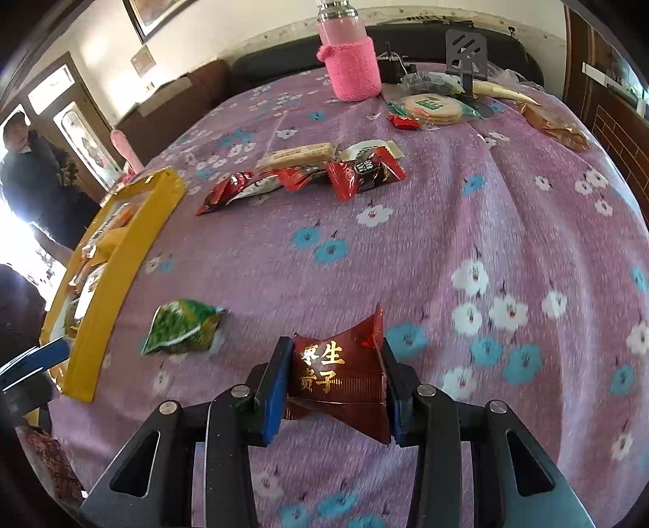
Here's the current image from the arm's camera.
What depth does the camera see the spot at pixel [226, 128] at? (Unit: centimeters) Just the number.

39.5

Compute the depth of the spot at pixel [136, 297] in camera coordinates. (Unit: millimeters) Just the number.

205

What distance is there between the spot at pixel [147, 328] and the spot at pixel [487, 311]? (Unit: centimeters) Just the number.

26.5

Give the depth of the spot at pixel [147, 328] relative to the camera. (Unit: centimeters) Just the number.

18.0

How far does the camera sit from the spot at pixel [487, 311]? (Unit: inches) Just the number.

4.9

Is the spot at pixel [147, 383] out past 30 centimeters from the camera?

Nope.

